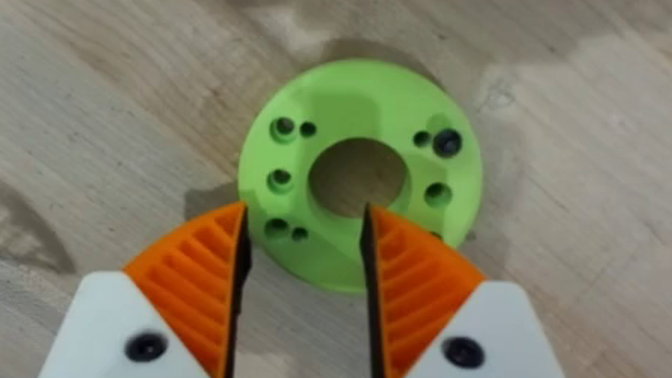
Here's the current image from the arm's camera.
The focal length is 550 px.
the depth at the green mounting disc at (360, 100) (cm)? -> 19.5
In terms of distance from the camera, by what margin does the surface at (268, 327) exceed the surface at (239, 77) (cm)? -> 3.2
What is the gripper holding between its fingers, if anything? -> Nothing, its fingers are open
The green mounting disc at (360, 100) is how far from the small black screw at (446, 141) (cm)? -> 3.4
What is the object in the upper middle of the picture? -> It is a flat green ring with a large central hole and several smaller holes.
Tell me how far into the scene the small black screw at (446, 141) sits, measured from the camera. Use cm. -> 20.1
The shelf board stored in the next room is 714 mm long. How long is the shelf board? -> 714 mm
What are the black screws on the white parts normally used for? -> Fastening parts together
